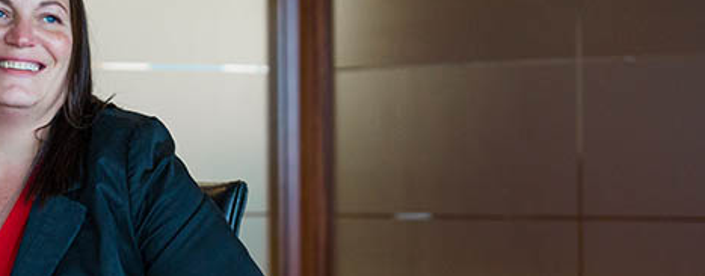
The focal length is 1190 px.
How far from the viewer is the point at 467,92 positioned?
4.34 meters

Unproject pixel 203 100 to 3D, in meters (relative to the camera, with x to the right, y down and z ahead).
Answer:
(-0.55, -0.14, 4.34)

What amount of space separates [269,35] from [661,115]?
141 centimetres

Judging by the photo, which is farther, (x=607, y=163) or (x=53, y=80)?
(x=607, y=163)

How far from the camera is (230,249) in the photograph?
1829 mm

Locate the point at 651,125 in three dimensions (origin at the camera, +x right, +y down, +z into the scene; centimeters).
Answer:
(100, -4, 410)

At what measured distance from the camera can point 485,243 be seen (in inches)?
171

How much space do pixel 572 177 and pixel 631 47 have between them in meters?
0.49

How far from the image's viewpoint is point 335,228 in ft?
14.8

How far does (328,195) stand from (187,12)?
861mm

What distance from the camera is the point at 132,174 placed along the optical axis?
1.87 meters

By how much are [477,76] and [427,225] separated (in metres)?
0.57

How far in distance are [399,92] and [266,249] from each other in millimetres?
765

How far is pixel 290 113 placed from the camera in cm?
440

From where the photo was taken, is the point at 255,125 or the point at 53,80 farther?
the point at 255,125

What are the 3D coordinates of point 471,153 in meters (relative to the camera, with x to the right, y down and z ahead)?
(0.43, 0.05, 4.34)

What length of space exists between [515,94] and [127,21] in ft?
4.62

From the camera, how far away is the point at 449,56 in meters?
4.35

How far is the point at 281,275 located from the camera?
4.41 meters

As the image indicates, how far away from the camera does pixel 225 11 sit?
14.3ft
